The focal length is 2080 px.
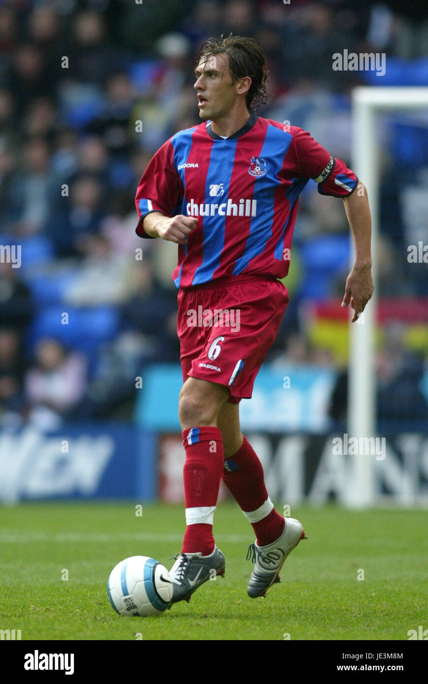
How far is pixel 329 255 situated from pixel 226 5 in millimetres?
6464

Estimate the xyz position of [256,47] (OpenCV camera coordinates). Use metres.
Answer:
(0.18, -1.22, 8.59)

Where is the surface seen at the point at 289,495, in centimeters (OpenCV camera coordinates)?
(71, 146, 1975)

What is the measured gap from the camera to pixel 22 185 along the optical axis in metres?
27.2

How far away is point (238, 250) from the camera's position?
8.16 meters

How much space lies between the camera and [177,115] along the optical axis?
86.3 ft

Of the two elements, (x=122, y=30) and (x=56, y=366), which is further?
(x=122, y=30)

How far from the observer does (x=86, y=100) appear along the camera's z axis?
28.5m

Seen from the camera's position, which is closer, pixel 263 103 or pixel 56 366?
pixel 263 103

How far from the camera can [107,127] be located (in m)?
27.2

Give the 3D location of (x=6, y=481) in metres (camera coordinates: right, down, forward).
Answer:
(-2.02, 1.36, 20.30)

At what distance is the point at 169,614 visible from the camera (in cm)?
756

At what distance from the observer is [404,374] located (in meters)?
21.0

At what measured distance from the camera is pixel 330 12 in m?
27.8

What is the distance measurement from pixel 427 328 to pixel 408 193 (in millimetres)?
1588

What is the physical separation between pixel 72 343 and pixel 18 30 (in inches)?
299

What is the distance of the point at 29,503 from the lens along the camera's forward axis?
20.2 metres

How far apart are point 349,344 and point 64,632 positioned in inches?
637

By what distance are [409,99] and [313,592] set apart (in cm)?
1160

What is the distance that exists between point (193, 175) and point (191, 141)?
8.3 inches
